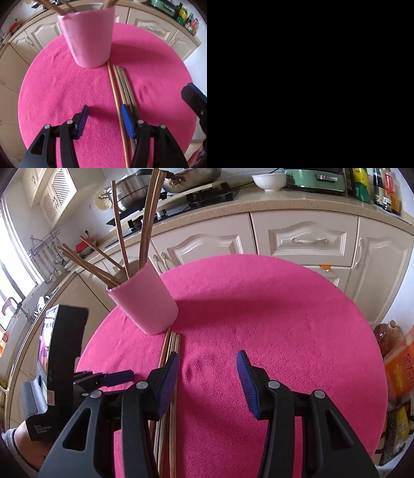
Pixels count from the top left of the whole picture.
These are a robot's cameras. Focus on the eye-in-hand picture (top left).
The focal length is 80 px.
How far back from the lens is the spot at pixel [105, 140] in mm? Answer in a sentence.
That's 105mm.
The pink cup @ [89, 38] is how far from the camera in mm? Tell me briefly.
About 88mm from the camera.
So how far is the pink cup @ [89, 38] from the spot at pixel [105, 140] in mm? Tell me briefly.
Somewhere around 150mm.
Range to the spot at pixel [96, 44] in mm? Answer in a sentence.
It's 100mm away.
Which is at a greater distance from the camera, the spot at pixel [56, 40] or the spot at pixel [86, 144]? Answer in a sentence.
The spot at pixel [56, 40] lies farther out.
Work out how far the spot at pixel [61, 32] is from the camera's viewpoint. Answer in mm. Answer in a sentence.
The depth is 427mm.
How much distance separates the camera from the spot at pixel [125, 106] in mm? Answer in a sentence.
The spot at pixel [125, 106] sits about 110mm away.
